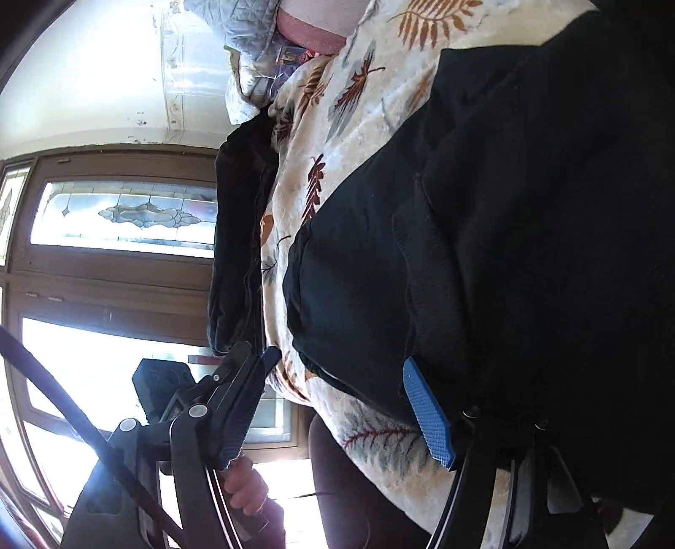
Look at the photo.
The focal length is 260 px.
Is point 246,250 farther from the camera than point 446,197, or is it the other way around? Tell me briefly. Point 246,250, I'd say.
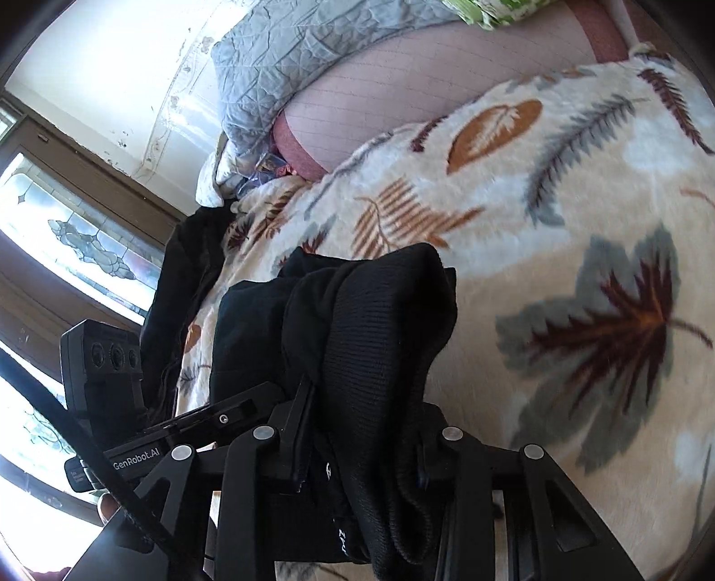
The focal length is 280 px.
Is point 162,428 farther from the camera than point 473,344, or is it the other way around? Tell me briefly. Point 473,344, I'd say.
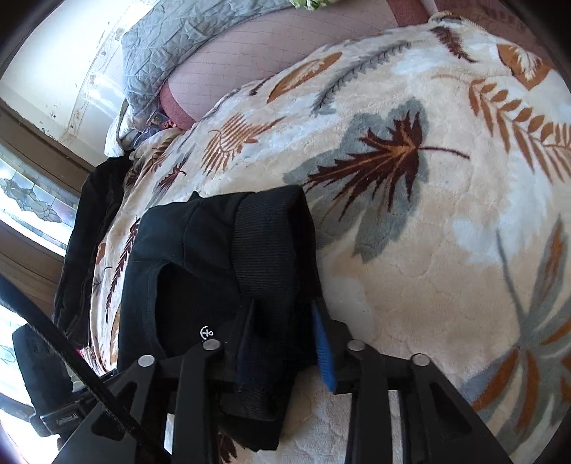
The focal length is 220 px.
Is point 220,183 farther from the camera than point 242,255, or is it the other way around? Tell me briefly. Point 220,183, I'd say.
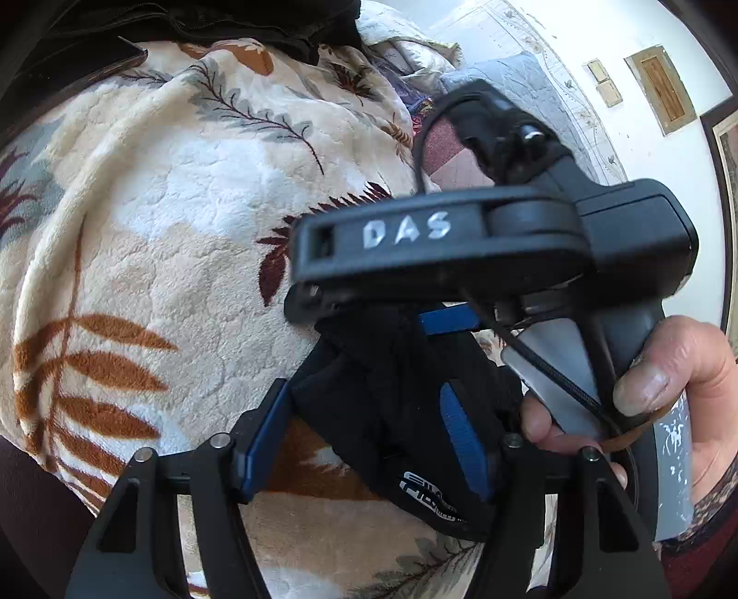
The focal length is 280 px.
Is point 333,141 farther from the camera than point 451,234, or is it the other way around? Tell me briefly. Point 333,141, I'd say.
